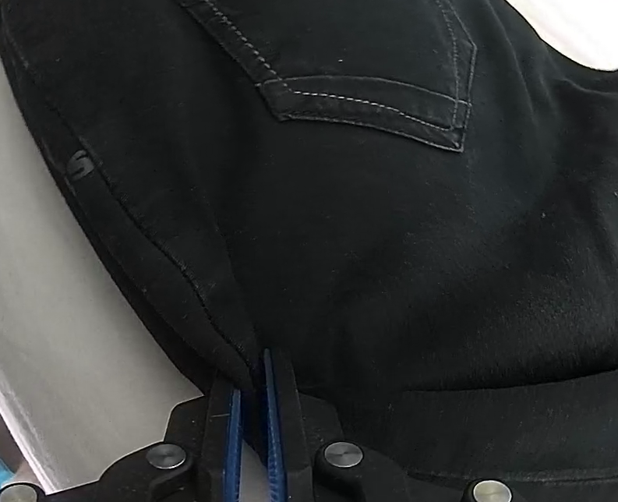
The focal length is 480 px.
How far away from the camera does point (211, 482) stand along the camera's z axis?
7.8 cm

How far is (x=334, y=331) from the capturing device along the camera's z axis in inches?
5.06

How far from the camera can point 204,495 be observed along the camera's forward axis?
7.6cm

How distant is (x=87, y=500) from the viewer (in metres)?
0.070

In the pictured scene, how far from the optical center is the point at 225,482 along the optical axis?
3.11 inches

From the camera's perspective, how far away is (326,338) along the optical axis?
0.421 feet
